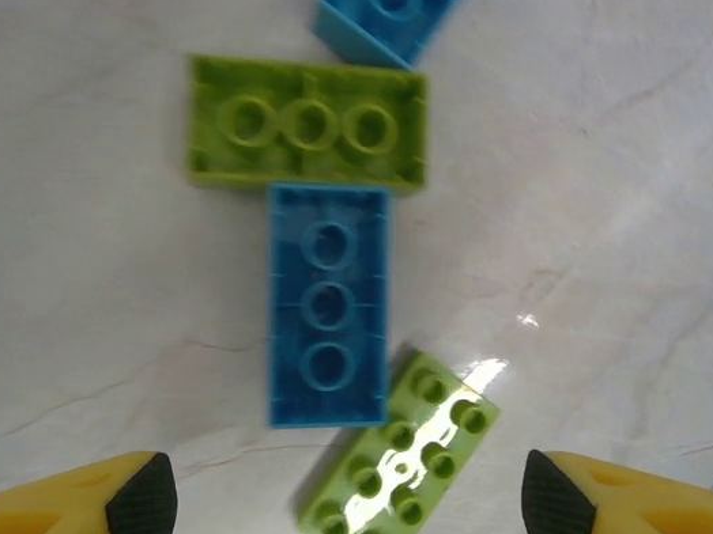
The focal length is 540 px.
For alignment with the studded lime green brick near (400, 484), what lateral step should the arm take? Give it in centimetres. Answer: right 1.6 centimetres
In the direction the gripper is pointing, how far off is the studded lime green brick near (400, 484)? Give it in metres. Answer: 0.046 metres
